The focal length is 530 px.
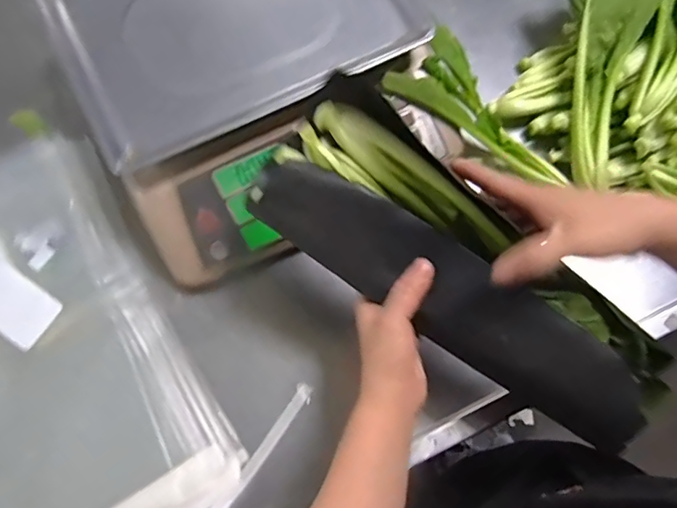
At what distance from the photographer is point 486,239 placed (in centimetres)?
39.5

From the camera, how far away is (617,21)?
56.2 centimetres

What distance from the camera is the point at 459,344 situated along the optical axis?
404 millimetres

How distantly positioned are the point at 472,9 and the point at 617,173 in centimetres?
27.7

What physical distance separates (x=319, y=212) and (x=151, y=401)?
0.27 meters

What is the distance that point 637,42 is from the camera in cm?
56.9

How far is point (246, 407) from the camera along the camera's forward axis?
0.53m

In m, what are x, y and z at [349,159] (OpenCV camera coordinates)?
(0.008, -0.070, 0.403)

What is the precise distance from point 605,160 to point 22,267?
24.47 inches

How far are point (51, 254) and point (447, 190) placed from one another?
418 mm

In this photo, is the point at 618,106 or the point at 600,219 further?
the point at 618,106

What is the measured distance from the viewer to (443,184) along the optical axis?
39.2cm

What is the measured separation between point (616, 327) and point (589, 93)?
1.002ft

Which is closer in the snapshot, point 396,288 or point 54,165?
point 396,288

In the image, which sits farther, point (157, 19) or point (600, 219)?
point (157, 19)

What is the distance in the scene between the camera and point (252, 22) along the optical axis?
0.59m

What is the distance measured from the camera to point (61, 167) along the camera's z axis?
601mm

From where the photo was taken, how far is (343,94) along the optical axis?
395mm

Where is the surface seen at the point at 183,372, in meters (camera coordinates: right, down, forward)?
(-0.156, 0.120, 0.534)

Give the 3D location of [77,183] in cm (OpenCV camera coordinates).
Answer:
(-28.5, -7.6, 59.1)

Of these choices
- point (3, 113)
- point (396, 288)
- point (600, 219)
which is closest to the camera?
point (600, 219)

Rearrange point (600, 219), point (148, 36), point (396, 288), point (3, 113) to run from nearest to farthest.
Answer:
1. point (600, 219)
2. point (396, 288)
3. point (148, 36)
4. point (3, 113)

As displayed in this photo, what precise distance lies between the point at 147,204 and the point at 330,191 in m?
0.22
